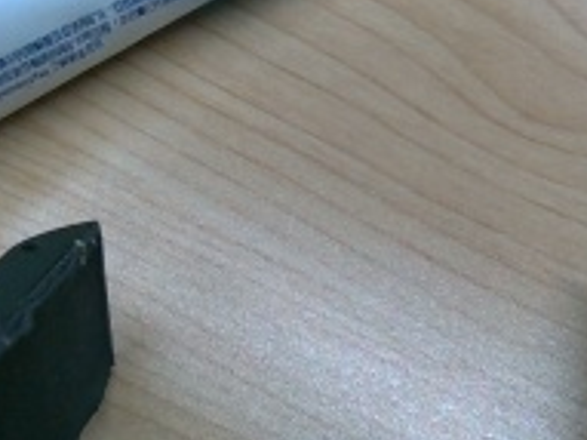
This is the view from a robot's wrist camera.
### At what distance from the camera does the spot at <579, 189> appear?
12 centimetres

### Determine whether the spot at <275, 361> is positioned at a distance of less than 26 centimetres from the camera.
Yes

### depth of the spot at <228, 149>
12 centimetres

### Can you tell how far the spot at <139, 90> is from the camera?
13 centimetres

